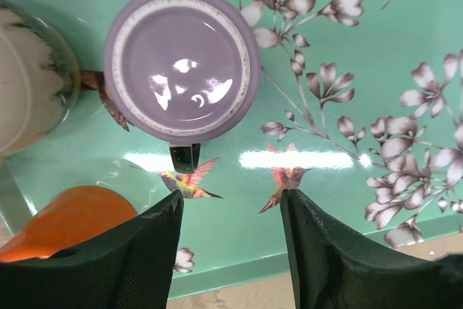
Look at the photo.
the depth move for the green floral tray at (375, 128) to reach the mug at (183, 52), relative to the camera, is closer
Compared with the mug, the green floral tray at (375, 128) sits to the right in the photo.
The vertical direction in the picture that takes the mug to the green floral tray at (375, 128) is down.
